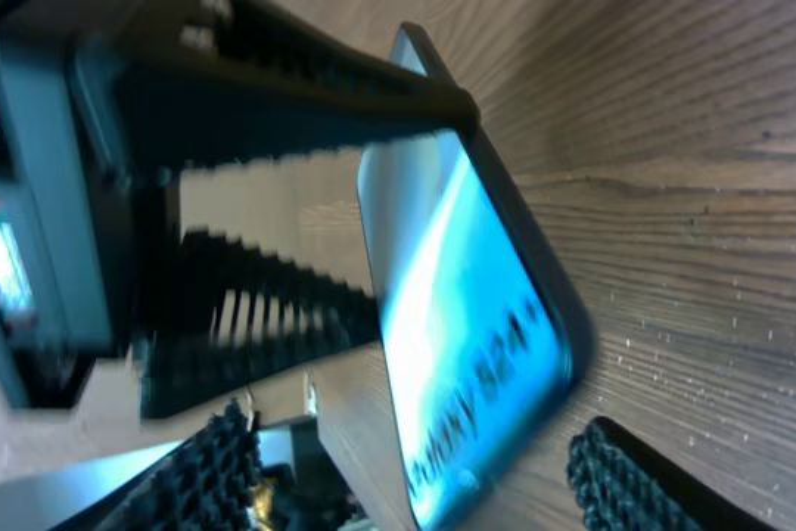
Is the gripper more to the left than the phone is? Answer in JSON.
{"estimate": true}

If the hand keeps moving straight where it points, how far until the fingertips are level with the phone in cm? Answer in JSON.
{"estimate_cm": 1.0}

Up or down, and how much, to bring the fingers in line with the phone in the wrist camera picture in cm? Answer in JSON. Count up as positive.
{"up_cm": 1.7}

